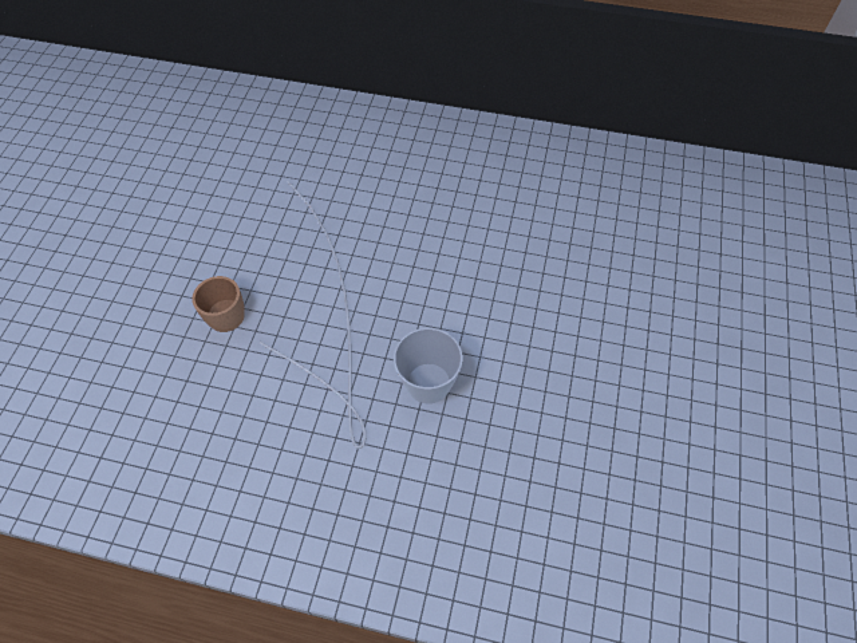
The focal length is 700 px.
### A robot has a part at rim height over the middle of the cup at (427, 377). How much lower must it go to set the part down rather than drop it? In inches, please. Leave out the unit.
3

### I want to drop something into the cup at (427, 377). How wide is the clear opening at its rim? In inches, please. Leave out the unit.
3

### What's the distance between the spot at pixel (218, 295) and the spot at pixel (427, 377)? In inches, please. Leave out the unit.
12

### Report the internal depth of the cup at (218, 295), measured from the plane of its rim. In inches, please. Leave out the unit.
2

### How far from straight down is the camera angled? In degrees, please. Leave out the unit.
31

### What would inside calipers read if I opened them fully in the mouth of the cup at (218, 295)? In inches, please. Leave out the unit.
2

